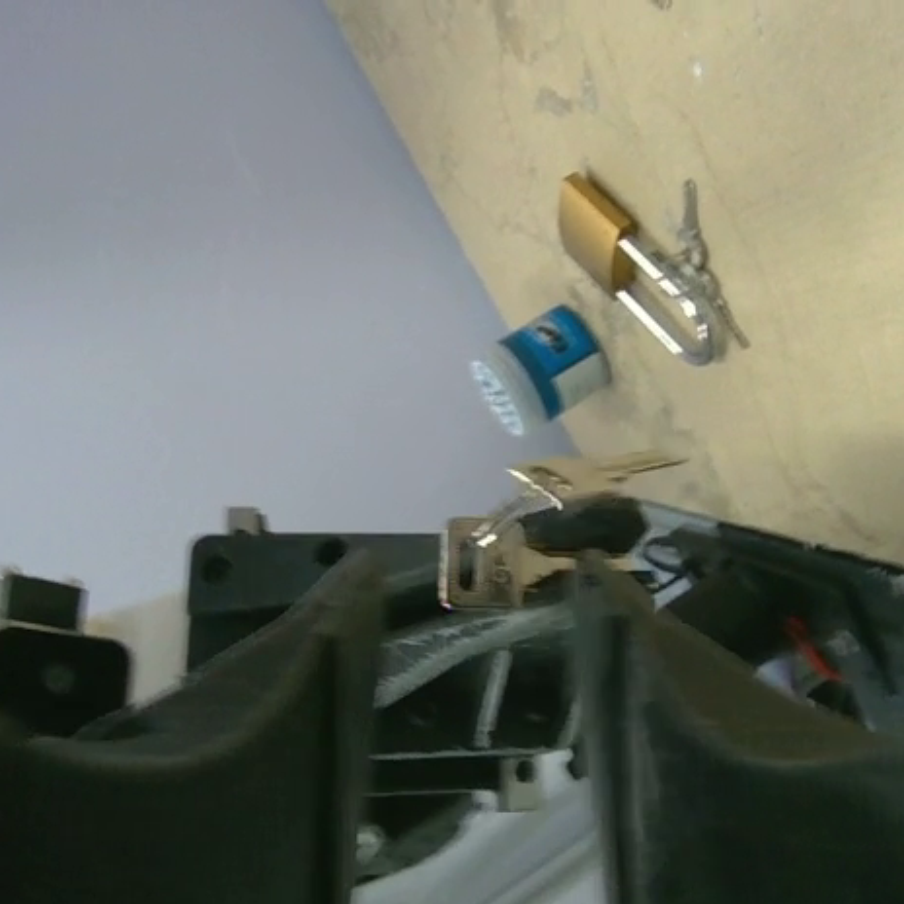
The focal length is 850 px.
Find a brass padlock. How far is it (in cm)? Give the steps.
Location: (595, 223)
Endpoints: (561, 196), (716, 352)
Span in pixels = sqrt((716 - 561)^2 + (352 - 196)^2) = 220 px
Actual span ≈ 11.5 cm
Depth = focal length * actual span / span in pixels = 850 * 11.5 / 220 = 44.4 cm
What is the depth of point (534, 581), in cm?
17.0
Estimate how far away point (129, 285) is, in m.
0.684
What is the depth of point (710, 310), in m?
0.394
